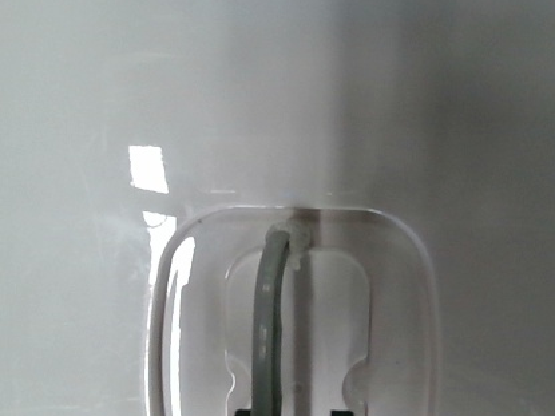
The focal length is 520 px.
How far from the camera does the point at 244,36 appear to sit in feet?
0.526

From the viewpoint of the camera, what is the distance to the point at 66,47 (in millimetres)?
163

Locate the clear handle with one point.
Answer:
(268, 321)

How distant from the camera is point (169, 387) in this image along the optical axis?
17.3 cm

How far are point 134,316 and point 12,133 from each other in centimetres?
6.7

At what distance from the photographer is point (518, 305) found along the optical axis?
164mm

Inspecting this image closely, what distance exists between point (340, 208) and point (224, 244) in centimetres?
3.9

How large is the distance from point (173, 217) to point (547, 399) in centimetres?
14.1

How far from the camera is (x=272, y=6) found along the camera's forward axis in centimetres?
15.9

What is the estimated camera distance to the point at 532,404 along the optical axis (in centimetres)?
16.8

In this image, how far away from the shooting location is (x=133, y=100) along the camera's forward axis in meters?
0.164

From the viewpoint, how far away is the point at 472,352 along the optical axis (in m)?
0.167

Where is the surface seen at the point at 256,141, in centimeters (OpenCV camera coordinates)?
(-0.6, -2.0, 16.3)

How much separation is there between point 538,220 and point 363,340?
7.0 cm

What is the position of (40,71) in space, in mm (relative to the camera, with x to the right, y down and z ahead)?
(-70, -40, 164)
